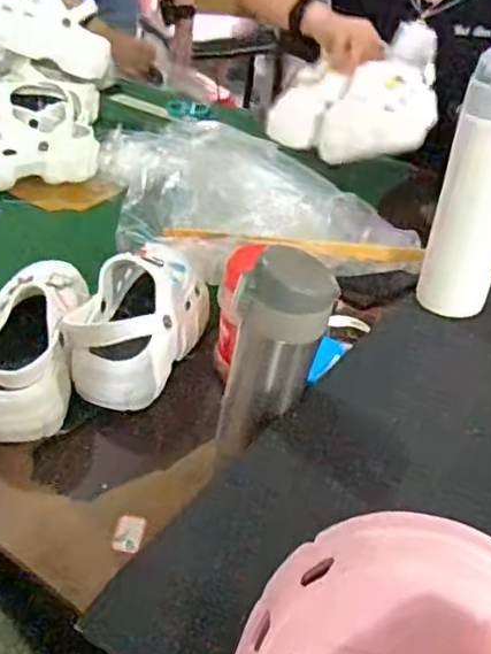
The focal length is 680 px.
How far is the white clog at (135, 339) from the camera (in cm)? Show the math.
Opposite edges: (182, 255), (80, 399)
Real size: about 18.6 cm
Size in the image = sqrt((182 - 80)^2 + (399 - 255)^2) = 176 px
Distance = focal length * real size / size in the image = 680 * 18.6 / 176 = 71.9 cm
